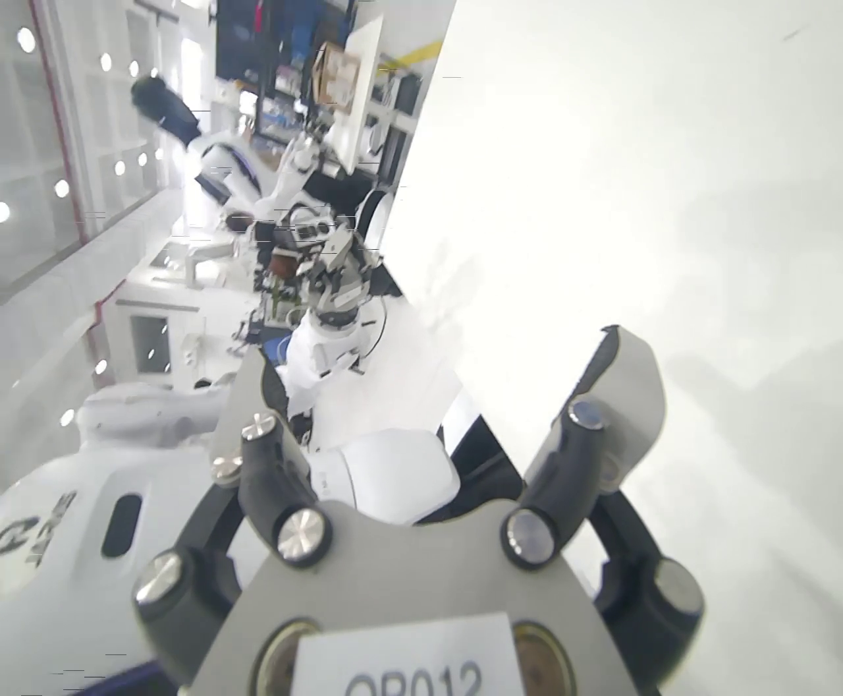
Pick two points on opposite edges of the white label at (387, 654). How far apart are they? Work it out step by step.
Real size ~ 3.2 cm
Edge pixels: (296, 654), (516, 654)
Size in the image = 516 - 296 = 220 px
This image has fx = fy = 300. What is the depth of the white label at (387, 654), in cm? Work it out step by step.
Depth = focal length * real size / size in the image = 300 * 3.2 / 220 = 4.4 cm
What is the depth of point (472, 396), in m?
0.37
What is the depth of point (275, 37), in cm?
323.7
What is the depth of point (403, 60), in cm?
245.4
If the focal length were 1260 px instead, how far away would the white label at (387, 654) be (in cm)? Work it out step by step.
Depth = focal length * real size / size in the image = 1260 * 3.2 / 220 = 18.3 cm
